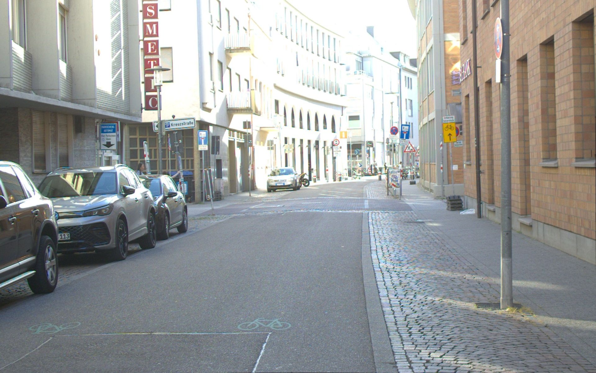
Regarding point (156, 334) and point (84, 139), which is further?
point (84, 139)

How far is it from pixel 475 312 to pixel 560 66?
349 inches

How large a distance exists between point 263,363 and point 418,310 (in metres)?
3.19

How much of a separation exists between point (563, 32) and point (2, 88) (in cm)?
1048

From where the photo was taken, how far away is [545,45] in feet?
63.1

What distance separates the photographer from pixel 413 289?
12.9m

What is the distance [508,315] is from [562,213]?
7.52m

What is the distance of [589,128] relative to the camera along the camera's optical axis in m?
15.7

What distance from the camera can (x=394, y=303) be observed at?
11.7m

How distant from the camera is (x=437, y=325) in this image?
1008 cm

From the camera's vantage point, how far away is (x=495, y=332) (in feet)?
31.8

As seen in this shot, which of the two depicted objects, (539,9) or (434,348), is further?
(539,9)

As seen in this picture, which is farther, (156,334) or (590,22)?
(590,22)

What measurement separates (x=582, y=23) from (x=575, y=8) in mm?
611

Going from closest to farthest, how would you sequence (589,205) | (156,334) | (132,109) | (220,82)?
(156,334) → (589,205) → (132,109) → (220,82)

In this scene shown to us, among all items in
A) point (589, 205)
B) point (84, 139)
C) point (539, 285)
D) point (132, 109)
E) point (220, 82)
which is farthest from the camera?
point (220, 82)

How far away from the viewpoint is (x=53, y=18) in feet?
82.3

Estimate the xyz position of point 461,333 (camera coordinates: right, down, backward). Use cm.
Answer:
(150, 136, -963)

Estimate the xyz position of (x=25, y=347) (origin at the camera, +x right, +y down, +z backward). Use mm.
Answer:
(-2368, 1432, -9322)

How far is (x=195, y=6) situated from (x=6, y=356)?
1526 inches

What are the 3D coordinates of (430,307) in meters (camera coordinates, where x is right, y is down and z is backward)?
(1.43, 1.31, -11.28)

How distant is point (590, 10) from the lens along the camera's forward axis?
15.1 metres

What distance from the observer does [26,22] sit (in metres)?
24.2
